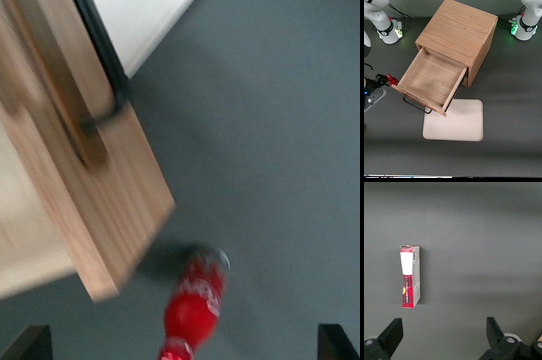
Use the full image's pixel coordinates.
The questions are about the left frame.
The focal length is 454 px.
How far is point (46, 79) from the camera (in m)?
0.218
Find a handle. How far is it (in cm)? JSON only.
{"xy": [87, 11], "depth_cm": 22.9}
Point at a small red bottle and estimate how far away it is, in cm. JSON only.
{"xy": [192, 312], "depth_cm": 42.4}
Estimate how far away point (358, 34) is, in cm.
45.5
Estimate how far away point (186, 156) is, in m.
0.516
